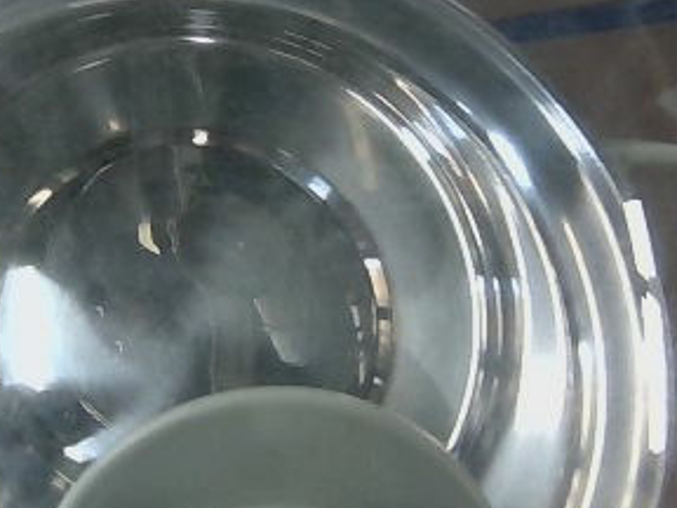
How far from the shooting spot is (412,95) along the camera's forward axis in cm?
26.1

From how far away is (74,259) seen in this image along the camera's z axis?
0.273 meters

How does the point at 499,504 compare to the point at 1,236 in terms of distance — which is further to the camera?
the point at 499,504

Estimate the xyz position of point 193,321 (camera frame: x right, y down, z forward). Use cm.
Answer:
(-3.9, 1.8, 28.9)

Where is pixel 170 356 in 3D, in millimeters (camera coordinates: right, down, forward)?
(-45, 27, 287)

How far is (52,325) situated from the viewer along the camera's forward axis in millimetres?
273

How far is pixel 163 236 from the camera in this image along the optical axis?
0.282 m

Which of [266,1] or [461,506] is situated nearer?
[461,506]

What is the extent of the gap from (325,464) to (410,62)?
0.122 m

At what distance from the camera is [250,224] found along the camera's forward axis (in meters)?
0.288

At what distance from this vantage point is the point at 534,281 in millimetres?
283

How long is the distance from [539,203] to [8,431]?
14.3cm

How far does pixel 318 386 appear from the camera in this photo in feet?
1.003

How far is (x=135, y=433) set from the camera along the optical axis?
0.156 metres

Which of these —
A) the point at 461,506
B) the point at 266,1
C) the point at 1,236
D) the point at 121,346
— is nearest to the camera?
the point at 461,506

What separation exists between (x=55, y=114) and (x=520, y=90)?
0.107 m

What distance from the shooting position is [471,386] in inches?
11.80

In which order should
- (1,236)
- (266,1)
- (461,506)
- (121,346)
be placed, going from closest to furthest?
1. (461,506)
2. (266,1)
3. (1,236)
4. (121,346)

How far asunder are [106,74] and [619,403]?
149 millimetres

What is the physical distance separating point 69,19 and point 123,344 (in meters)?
0.093

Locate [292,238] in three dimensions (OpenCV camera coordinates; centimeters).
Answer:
(-1.2, -0.4, 29.3)

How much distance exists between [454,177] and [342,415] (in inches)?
5.06
